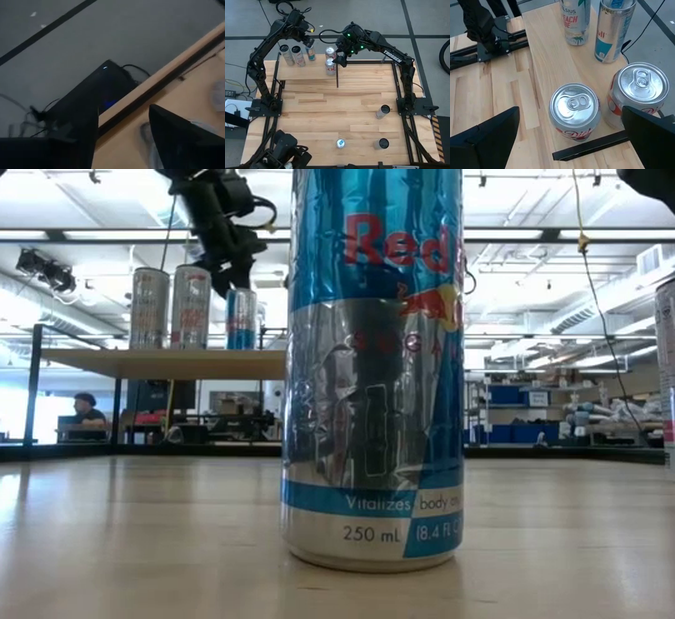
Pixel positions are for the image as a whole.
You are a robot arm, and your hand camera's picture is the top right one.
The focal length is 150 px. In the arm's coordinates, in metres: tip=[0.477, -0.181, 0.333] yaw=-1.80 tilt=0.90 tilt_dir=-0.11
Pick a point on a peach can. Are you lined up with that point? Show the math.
Peach can: at (575, 21)
Spot straight below the gripper: (576, 133)
Offset right in the picture ≈ 0.012 m
Offset up in the picture ≈ 0.217 m
Picture right, in the arm's axes = (cos(yaw), sin(yaw)) = (cos(-1.80), sin(-1.80)) = (-0.227, -0.974)
Picture up, in the arm's axes = (-sin(yaw), cos(yaw)) = (0.974, -0.227)
Move = offset right × picture right + offset up × picture up = 0.012 × (-0.227, -0.974) + 0.217 × (0.974, -0.227) = (0.209, -0.061) m
Target = tip + move = (0.477, -0.181) + (0.209, -0.061) = (0.686, -0.242) m
Distance to move = √(0.209² + (-0.061)²) = 0.218 m
Lined up (within 0.02 m)? 0.218 ≥ 0.02, so no
